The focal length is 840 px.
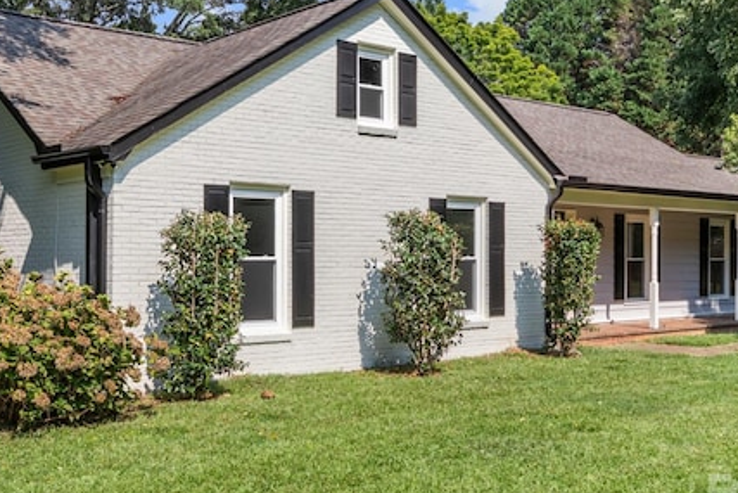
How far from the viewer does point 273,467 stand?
249 inches

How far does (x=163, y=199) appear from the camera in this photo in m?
9.72

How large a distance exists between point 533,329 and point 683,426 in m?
5.86

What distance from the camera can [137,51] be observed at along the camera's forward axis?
13.6 m

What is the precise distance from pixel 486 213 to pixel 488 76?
24.6 metres

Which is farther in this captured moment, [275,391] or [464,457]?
[275,391]

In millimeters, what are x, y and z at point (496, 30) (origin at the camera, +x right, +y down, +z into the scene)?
(5727, -9694, 37672)

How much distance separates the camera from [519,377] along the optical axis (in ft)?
35.4

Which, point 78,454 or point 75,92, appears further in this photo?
point 75,92

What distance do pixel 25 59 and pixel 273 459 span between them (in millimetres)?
7895

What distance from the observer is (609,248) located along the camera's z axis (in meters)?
17.7

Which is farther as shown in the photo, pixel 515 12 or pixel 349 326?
pixel 515 12

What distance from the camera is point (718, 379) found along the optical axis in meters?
10.7

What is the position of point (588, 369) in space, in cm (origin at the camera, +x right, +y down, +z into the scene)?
(297, 166, 1166)

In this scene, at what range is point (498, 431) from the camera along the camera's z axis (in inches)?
299

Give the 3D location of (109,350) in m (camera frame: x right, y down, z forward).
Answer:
(-2.41, 0.96, 7.80)

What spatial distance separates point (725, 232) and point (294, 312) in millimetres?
13281

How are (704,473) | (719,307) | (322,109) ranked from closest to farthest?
(704,473), (322,109), (719,307)

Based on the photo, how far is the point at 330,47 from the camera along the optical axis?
11388 mm

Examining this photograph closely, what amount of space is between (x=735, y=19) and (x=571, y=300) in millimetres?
18550

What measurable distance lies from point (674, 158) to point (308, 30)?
1192 centimetres

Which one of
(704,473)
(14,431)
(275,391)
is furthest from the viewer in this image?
(275,391)

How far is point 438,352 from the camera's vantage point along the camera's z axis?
36.8ft
